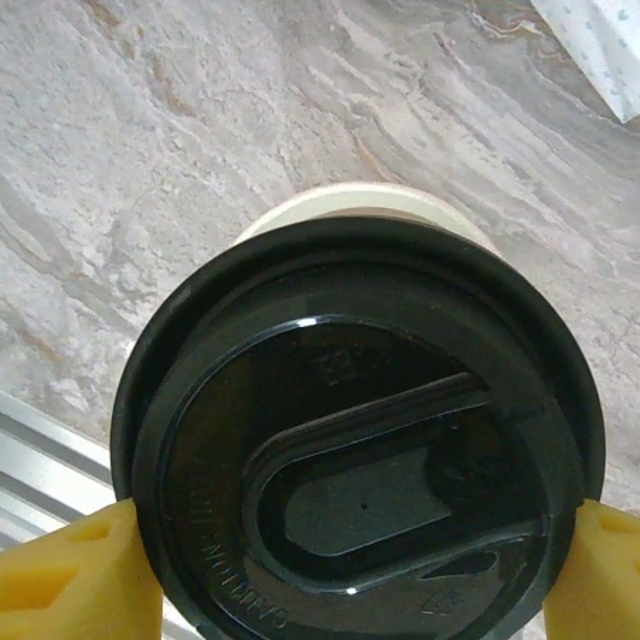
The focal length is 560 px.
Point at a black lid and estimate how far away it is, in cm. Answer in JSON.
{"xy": [364, 452], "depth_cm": 8.3}
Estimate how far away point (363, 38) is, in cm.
24.1
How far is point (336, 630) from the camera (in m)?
0.09
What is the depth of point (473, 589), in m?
0.09
